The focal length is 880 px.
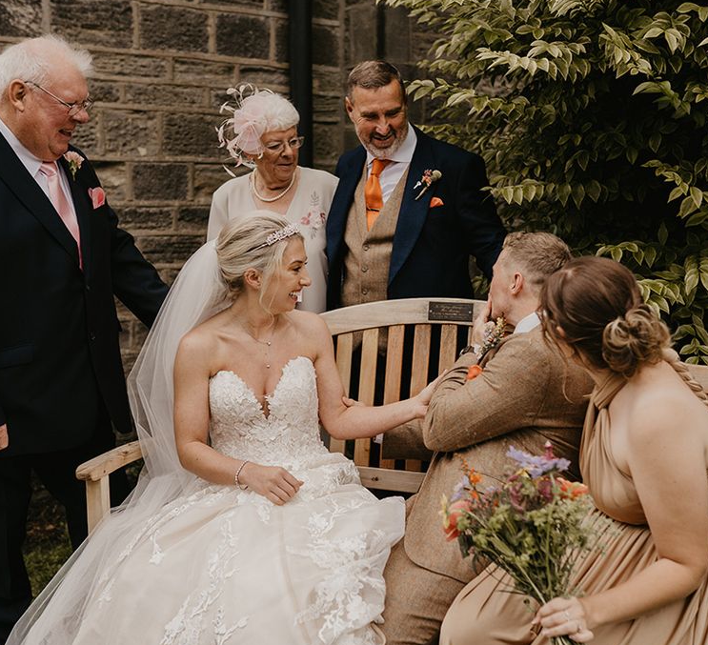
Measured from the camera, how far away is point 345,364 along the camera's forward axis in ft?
11.4

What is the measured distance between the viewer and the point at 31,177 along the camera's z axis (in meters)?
3.09

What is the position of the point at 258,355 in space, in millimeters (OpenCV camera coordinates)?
(-330, 115, 3041)

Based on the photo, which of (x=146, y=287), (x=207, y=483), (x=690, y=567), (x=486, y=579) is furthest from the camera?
(x=146, y=287)

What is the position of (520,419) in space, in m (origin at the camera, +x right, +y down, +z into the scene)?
(0.49, 0.28, 2.57)

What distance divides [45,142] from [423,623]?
2047 millimetres

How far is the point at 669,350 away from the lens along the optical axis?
7.46 feet

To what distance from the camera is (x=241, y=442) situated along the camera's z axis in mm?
2999

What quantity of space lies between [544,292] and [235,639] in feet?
4.08

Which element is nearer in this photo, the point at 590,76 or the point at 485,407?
the point at 485,407

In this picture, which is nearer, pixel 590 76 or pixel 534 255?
pixel 534 255

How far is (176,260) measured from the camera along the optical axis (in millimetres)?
5215

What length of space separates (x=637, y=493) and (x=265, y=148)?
2.24 metres

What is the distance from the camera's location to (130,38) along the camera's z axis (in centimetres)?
488

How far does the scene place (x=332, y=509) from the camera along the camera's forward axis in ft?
9.23

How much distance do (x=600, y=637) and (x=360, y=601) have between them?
2.18 ft

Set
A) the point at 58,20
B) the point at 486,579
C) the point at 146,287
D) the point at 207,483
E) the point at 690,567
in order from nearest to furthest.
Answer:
the point at 690,567, the point at 486,579, the point at 207,483, the point at 146,287, the point at 58,20

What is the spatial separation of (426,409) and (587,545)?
0.93m

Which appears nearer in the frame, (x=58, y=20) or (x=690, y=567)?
(x=690, y=567)

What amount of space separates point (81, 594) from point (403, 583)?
41.1 inches

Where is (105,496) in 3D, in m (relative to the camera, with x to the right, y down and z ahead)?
(-0.84, 0.59, 2.96)

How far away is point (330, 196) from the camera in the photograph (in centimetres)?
393

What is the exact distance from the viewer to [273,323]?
3125 mm
